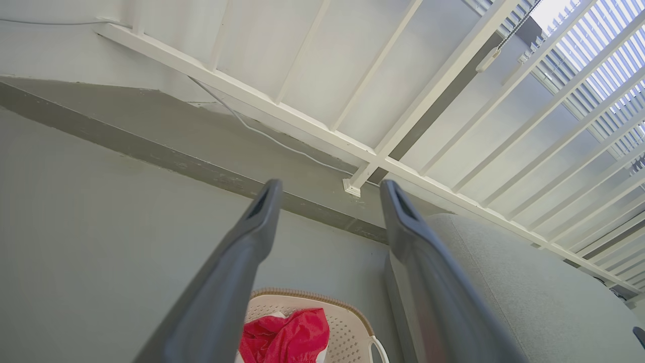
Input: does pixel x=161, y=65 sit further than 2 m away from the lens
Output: No.
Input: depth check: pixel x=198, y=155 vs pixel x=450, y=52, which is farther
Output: Pixel x=450, y=52.
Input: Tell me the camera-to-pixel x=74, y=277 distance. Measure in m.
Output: 0.412 m.
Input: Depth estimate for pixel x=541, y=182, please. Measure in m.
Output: 1.103 m.
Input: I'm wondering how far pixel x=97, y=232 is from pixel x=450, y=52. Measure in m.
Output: 1.146 m.
